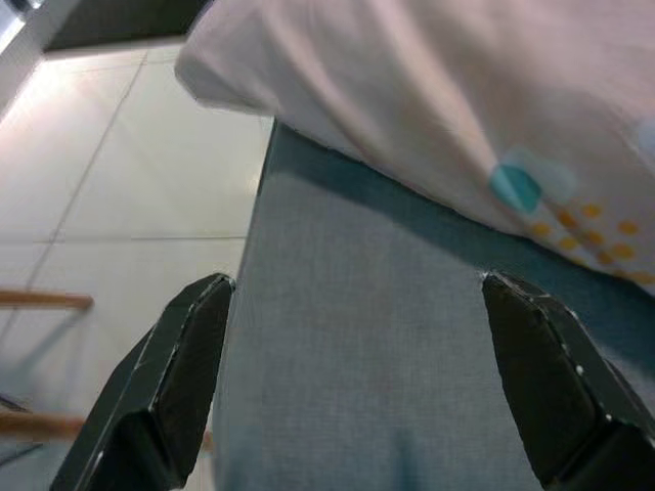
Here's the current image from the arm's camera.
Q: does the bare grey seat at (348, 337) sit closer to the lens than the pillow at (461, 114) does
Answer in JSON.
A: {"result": false}
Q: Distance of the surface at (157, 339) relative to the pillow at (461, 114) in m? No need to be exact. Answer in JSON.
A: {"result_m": 0.17}
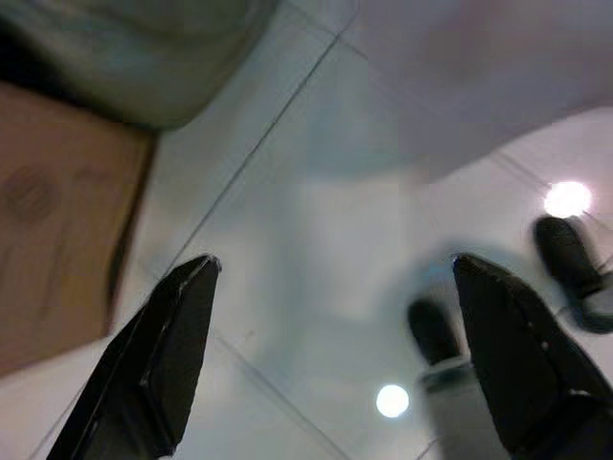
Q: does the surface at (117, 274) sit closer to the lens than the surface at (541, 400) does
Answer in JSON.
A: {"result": false}
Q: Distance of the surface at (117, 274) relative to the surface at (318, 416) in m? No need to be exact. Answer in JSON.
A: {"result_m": 0.49}
